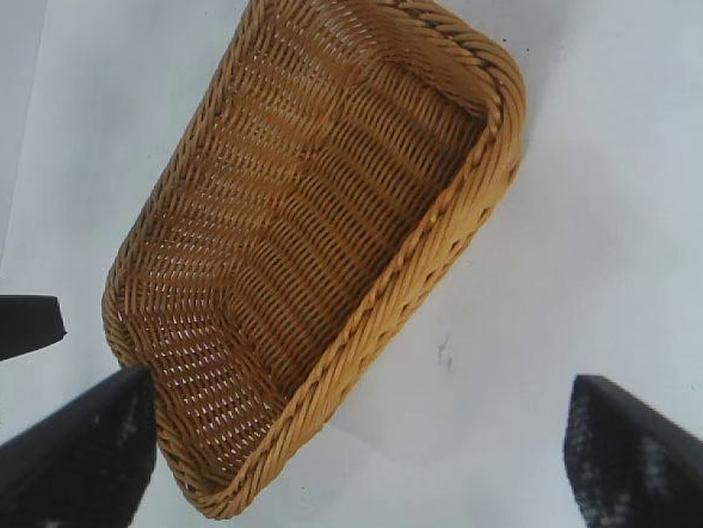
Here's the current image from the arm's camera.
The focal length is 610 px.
How far back from the lens is the point at (10, 386)?
61.2 centimetres
Tell me the distance from the viewpoint to the point at (461, 137).
32.9 centimetres
What is the distance between the camera and the point at (362, 399)?
35.9 centimetres
If you measured straight from the point at (10, 386) to the point at (97, 94) with a ruler, what would you get?
30.1 centimetres
Check whether the point at (308, 314) lies at a greater depth than the point at (86, 225).
no
The point at (97, 94) is how far from the camera?
56.0 centimetres
What depth would a depth sensor at the camera report for the point at (618, 261)?
28.1 centimetres
